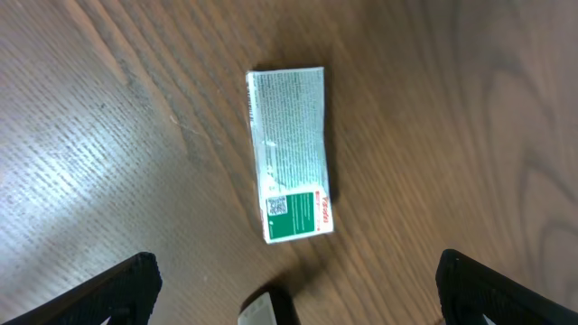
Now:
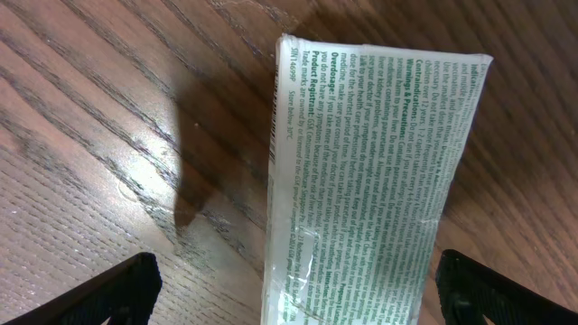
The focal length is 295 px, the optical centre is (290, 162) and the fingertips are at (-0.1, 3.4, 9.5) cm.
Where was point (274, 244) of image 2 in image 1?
[259, 154]
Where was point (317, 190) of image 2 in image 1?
[271, 125]
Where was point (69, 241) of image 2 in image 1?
[131, 139]
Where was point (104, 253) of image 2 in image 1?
[149, 150]
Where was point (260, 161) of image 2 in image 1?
[244, 114]
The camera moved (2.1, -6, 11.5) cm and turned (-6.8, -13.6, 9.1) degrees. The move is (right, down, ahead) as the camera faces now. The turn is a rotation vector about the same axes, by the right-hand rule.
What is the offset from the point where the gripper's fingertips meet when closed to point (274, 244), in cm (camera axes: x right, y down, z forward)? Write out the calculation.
Match in image 1: (259, 154)
Lens distortion: small
With the camera's turn undone = (259, 154) rotated by (6.8, 13.6, -9.1) degrees = (325, 118)
Parallax in y = 118 − 244 = -126 px
Pixels from centre = 118 − 162 = -44 px
Depth = (focal length × move down − pixels from centre × move ahead) ÷ parallax = (295 × (-6) − (-44) × 11.5) ÷ (-126) = (-1770 − (-506)) ÷ (-126) = -1264 ÷ (-126) = 10.0 cm
Right of the camera = (x − centre x) × depth ÷ focal length = (274 − 290) × 10.0 ÷ 295 = -0.5 cm
Down from the camera = (y − centre y) × depth ÷ focal length = (244 − 162) × 10.0 ÷ 295 = 2.8 cm
From the fingertips = (right, down, depth) − fingertips = (-0.5, 2.8, 10.0) − (-0.1, 3.4, 9.5) = (-0.4, -0.6, 0.5) cm
Would the fingertips close on that exact spot? maybe
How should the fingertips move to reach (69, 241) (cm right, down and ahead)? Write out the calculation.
Match in image 1: (131, 139)
Lens distortion: small
With the camera's turn undone = (131, 139) rotated by (6.8, 13.6, -9.1) degrees = (207, 125)
Parallax in x = 207 − 69 = 138 px
Pixels from centre = 207 − 290 = -83 px
Depth = (focal length × move right − pixels from centre × move ahead) ÷ parallax = (295 × 2.1 − (-83) × 11.5) ÷ 138 = (619.5 − (-954.5)) ÷ 138 = 1574 ÷ 138 = 11.4 cm
Right of the camera ≈ -8.7 cm
Down from the camera ≈ 3.1 cm
From the fingertips = (right, down, depth) − fingertips = (-8.7, 3.1, 11.4) − (-0.1, 3.4, 9.5) = (-8.6, -0.3, 1.9) cm
Would the fingertips close on that exact spot? no
